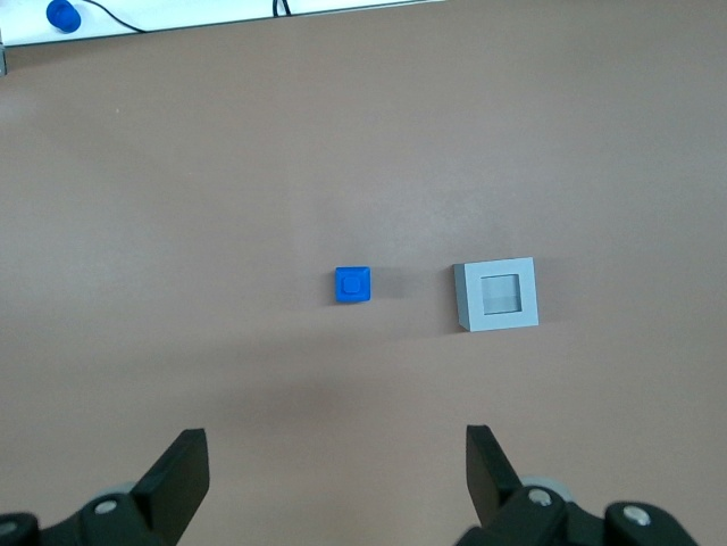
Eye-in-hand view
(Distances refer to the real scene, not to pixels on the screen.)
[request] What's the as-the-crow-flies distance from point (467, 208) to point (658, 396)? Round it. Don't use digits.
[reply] forty centimetres
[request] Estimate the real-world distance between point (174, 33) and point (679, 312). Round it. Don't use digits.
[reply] eighty-seven centimetres
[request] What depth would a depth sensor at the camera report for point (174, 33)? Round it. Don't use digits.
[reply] sixty-six centimetres
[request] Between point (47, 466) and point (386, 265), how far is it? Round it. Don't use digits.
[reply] sixty-one centimetres
